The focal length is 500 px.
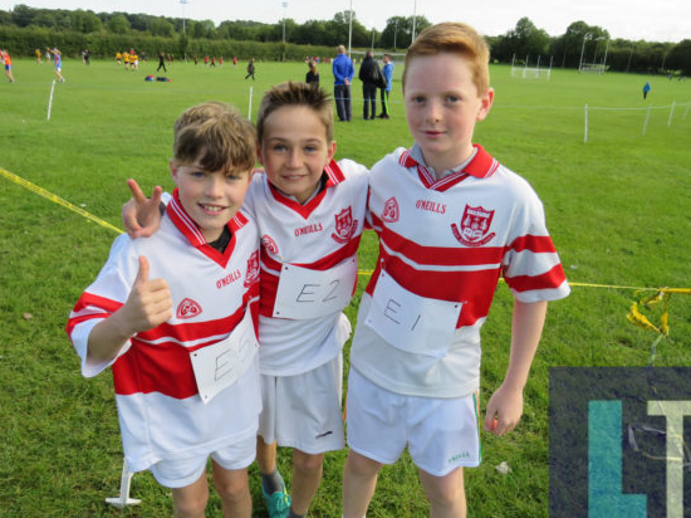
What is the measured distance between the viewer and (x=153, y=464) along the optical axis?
175 centimetres

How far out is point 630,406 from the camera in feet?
11.2

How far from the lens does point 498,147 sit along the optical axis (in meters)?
11.6

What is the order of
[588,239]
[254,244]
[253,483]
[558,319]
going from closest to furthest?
1. [254,244]
2. [253,483]
3. [558,319]
4. [588,239]

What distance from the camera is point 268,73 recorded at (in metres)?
37.9

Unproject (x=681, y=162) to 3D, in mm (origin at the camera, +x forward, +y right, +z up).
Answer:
(11046, 7326, 2100)

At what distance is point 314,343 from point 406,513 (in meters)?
1.23

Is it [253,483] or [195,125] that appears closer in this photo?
[195,125]

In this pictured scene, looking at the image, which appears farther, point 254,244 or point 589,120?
point 589,120

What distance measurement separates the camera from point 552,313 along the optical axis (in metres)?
4.58

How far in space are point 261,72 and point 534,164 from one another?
1321 inches

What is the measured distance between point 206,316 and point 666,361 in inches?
147

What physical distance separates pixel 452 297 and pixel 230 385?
0.85 meters

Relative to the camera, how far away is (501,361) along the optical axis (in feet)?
12.5

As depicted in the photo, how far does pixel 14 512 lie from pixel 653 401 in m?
3.89

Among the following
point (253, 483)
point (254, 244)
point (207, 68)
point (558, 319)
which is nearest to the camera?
point (254, 244)

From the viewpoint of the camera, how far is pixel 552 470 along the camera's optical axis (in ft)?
9.48

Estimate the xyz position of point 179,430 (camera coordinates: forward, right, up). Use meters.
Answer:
(1.73, -0.58, -0.60)

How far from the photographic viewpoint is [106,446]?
2876 millimetres

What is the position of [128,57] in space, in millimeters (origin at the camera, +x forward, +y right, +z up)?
(38039, -16755, 15576)

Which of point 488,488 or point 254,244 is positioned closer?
point 254,244

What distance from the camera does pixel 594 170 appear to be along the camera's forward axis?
9.86m

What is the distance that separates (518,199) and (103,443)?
2672 millimetres
